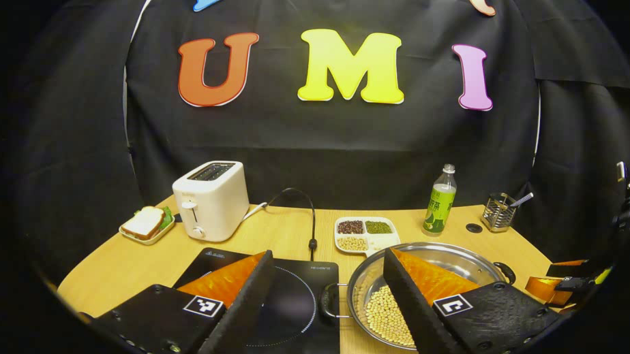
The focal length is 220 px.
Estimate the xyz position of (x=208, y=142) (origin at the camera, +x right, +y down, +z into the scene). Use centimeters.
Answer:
(-36.6, -12.5, 67.1)

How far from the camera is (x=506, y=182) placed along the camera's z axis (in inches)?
24.43

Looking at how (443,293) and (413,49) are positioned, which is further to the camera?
(413,49)

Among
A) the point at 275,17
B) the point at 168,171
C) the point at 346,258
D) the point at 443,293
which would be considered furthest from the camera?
the point at 168,171

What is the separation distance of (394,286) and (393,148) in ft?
2.021

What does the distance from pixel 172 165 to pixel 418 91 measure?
92.5 cm

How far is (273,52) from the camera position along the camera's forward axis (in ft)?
1.909

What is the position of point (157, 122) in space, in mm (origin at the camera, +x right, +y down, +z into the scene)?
(-587, -211, 626)

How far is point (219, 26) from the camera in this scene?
1.756ft

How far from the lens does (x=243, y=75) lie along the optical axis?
1.995 feet

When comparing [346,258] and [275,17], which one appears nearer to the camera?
[346,258]

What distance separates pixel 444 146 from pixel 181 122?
917mm

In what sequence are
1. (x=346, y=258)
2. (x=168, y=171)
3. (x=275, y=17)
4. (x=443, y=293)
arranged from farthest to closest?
1. (x=168, y=171)
2. (x=275, y=17)
3. (x=346, y=258)
4. (x=443, y=293)

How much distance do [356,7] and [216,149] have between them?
73.2cm

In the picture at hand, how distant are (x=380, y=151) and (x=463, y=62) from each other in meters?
0.485

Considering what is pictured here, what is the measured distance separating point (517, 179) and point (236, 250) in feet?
3.409

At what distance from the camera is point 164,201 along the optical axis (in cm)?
61.4

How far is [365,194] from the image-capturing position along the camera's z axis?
728 mm

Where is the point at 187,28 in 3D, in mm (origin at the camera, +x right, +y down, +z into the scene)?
(-502, -609, 518)

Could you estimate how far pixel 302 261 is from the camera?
36.5 cm

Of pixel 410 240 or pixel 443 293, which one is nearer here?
pixel 443 293

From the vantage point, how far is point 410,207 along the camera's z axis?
734 millimetres

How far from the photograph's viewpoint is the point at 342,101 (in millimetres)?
629
